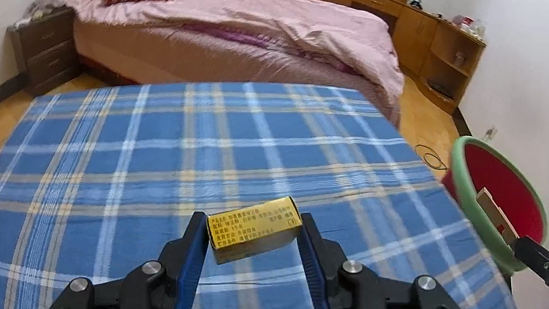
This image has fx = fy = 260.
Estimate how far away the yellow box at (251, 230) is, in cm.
11.1
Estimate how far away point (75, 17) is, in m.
1.150
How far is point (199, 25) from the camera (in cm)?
93.2
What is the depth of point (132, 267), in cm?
15.5
